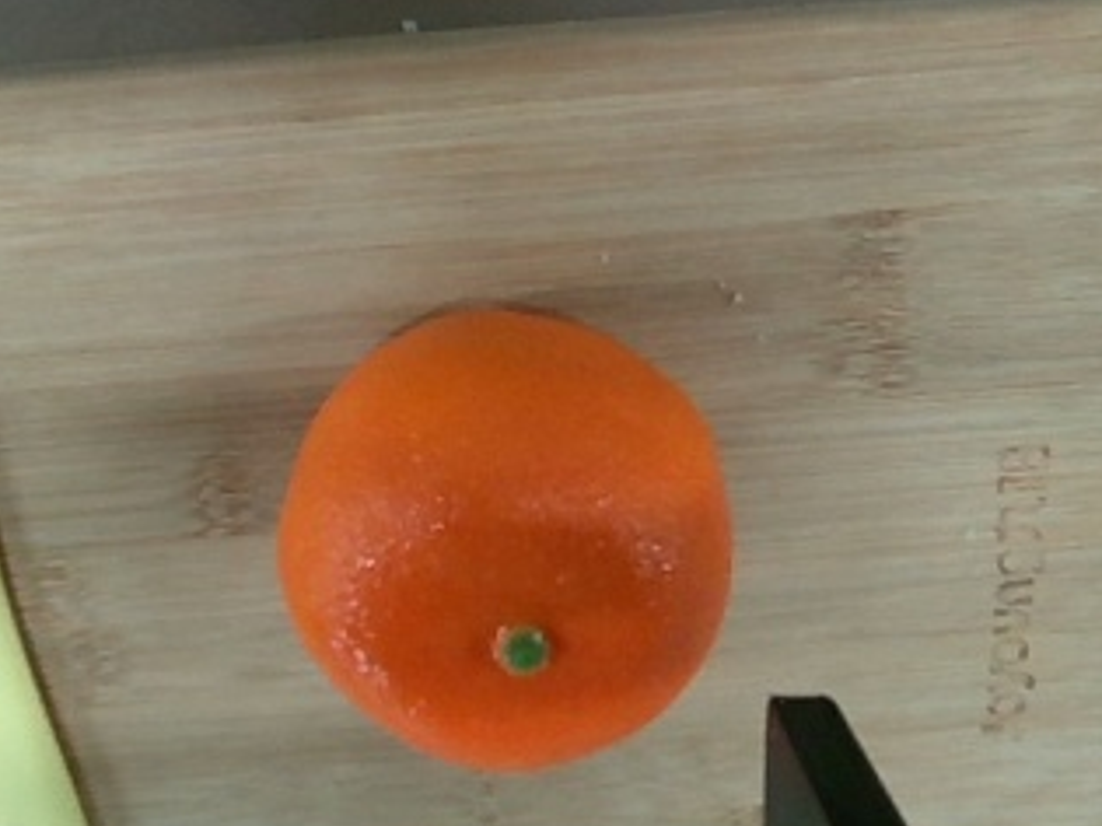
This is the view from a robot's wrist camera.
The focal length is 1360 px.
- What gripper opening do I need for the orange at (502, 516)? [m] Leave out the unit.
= 0.072
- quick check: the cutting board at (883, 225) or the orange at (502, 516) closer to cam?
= orange
